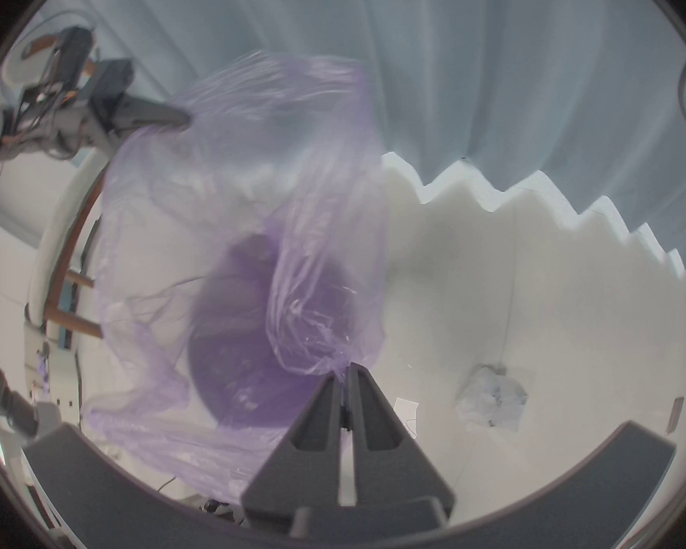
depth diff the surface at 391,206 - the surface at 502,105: 0.24 m
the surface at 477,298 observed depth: 0.34 m
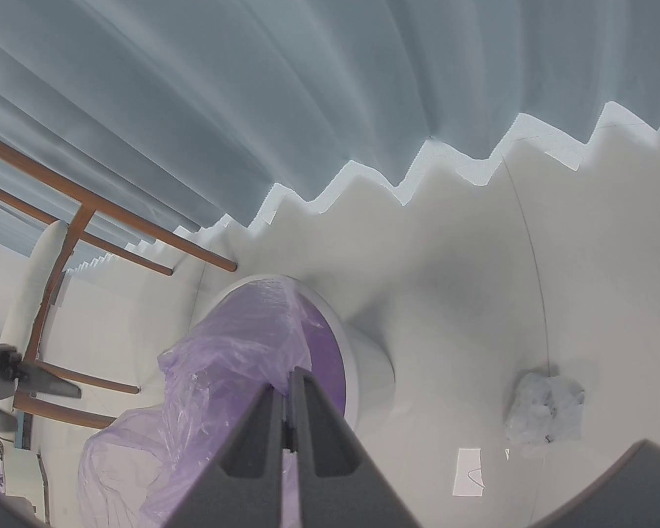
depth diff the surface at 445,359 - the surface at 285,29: 0.10 m
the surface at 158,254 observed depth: 0.91 m
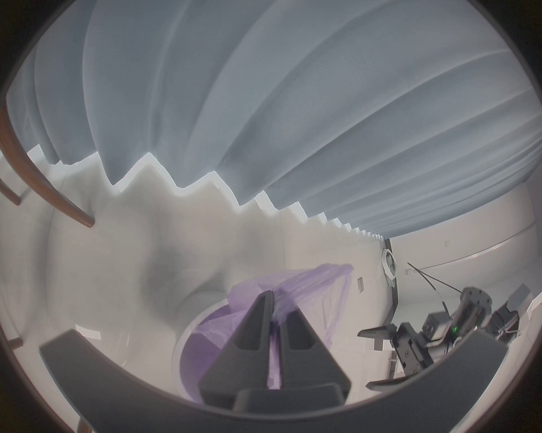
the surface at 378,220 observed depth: 0.94 m
